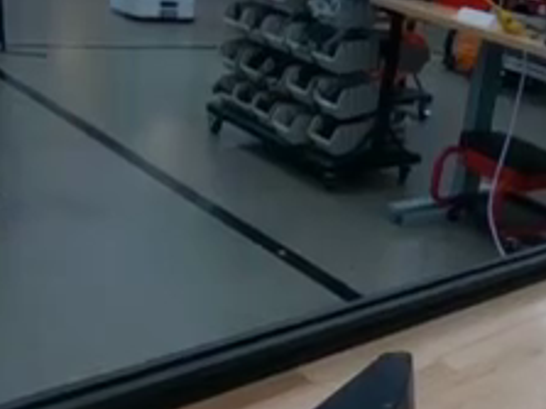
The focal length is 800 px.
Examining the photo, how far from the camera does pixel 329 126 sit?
11.129 ft

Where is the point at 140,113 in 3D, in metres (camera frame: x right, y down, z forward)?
(-0.604, -0.430, 4.127)

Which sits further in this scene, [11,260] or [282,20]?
[282,20]

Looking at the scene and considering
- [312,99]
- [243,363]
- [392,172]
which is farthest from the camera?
[392,172]

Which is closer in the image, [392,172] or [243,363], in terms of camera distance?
[243,363]

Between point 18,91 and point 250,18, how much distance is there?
1.295 meters

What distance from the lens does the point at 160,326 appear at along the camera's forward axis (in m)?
2.220

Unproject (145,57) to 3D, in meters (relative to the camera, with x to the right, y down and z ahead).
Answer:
(-0.733, -0.889, 5.239)

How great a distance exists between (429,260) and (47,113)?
2.034 meters

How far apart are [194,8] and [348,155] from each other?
2942 millimetres

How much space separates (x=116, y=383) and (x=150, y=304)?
195.0cm

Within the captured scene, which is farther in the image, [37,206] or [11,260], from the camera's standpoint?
[37,206]

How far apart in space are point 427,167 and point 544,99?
141.2 centimetres

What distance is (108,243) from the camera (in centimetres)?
268.0

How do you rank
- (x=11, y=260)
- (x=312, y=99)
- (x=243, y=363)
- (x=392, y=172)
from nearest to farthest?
1. (x=243, y=363)
2. (x=11, y=260)
3. (x=312, y=99)
4. (x=392, y=172)

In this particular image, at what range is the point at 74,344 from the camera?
6.892 ft

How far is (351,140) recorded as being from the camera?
11.182 ft

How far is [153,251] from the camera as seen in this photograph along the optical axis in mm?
2650

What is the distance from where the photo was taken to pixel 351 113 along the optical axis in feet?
11.010

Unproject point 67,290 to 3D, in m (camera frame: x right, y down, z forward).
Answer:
(-0.546, 0.242, 2.363)

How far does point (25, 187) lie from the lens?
3.077 m

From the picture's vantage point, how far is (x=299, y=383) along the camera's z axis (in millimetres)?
430

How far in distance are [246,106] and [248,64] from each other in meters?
0.182
